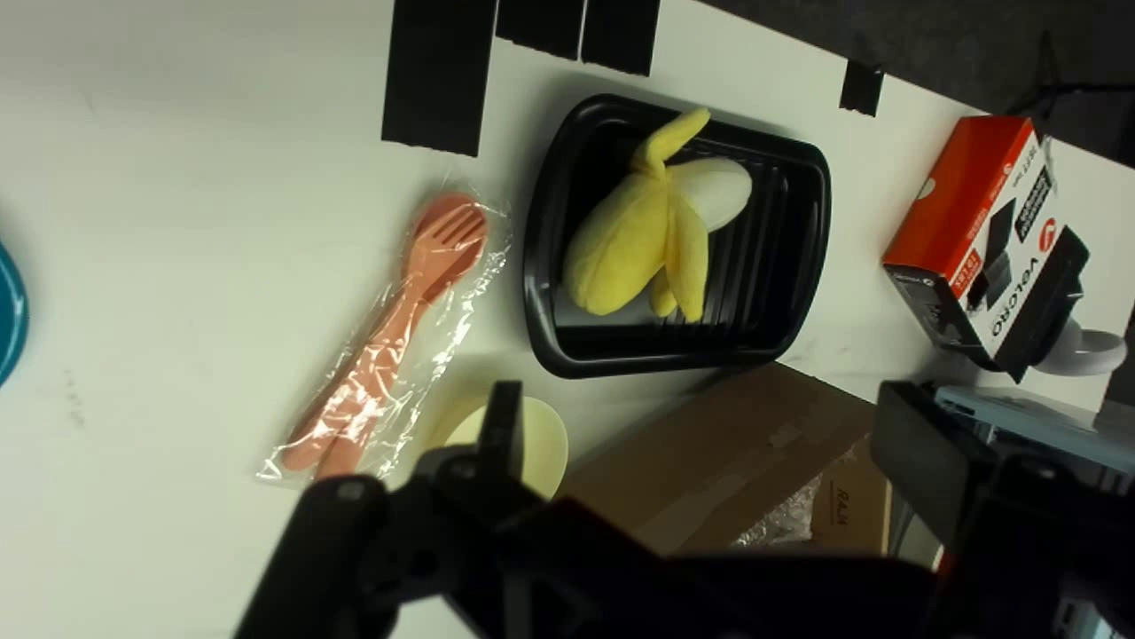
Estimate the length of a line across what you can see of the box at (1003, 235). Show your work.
Physical size ≈ 18.7 cm
Edge pixels: (943, 346), (1046, 158)
Size in pixels = √((1046 - 943)² + (346 - 158)²) = 214 px
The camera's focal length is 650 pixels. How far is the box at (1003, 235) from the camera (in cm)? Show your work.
Distance from the camera = focal length × physical size / size in pixels = 650 × 18.7 / 214 = 56.8 cm
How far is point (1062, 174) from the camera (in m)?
0.724
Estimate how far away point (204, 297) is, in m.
0.276
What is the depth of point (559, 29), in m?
0.340
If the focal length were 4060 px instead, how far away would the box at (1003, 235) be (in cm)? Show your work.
Distance from the camera = focal length × physical size / size in pixels = 4060 × 18.7 / 214 = 354.8 cm
